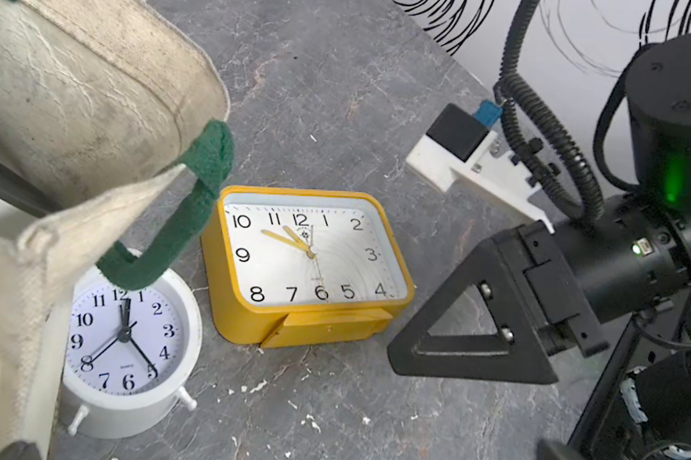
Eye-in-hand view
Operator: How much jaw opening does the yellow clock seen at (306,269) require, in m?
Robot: 0.111 m
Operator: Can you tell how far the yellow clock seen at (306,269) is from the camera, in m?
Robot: 0.385 m
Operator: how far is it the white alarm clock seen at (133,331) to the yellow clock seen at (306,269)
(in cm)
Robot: 13.2 cm
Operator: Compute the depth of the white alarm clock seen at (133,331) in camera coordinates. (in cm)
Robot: 30.4 cm
